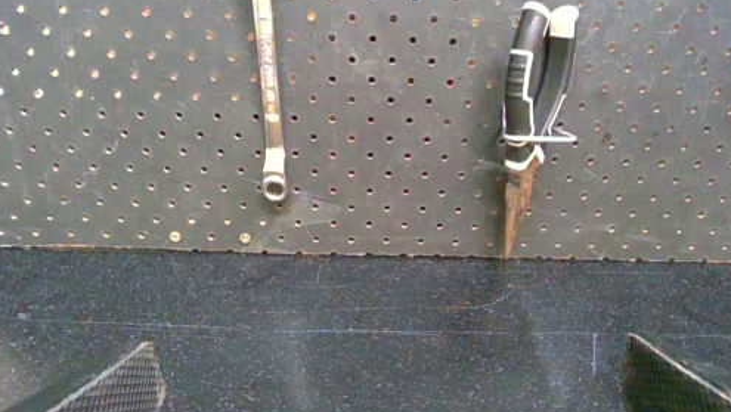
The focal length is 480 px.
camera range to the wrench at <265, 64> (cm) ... 30
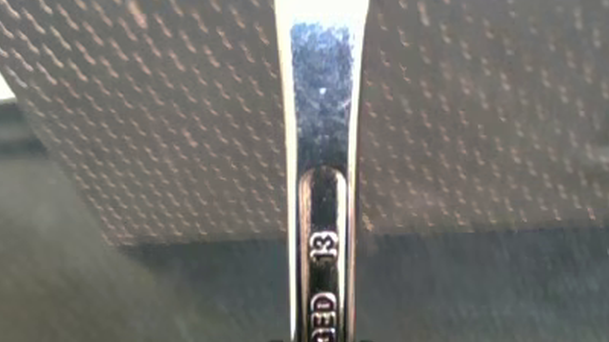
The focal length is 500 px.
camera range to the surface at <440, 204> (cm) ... 41
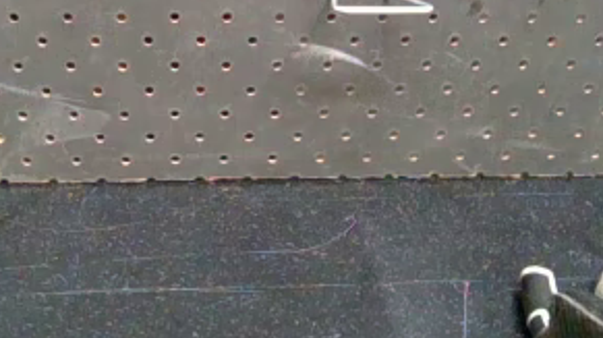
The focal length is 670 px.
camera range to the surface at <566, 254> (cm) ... 35
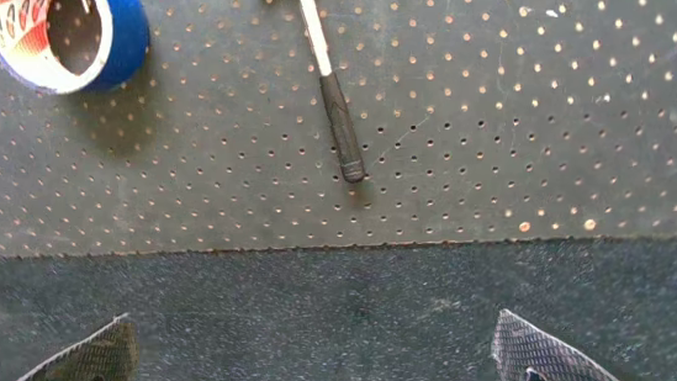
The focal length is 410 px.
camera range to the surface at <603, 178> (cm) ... 33
